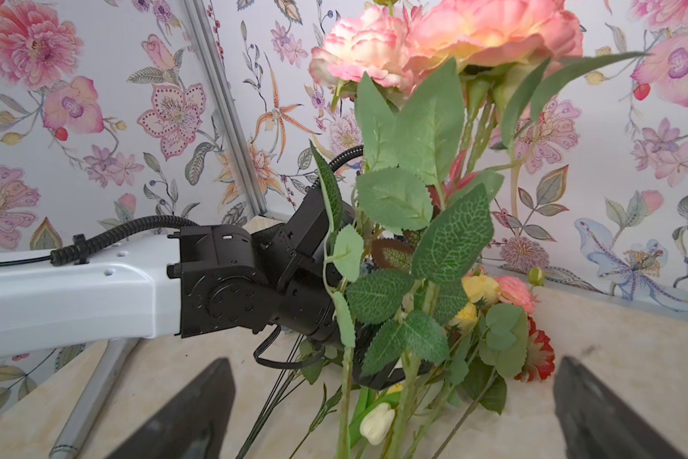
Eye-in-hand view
Question: Side of the upright pink flowers at x=493, y=18 with respect to the end effector: left or right? Reply in plain English.
Answer: Confirmed: right.

Question: Looking down the gripper's axis, how far ahead of the tips is the upright pink flowers at x=493, y=18 (cm)? Reply in plain English.
Answer: 10 centimetres in the pointing direction.

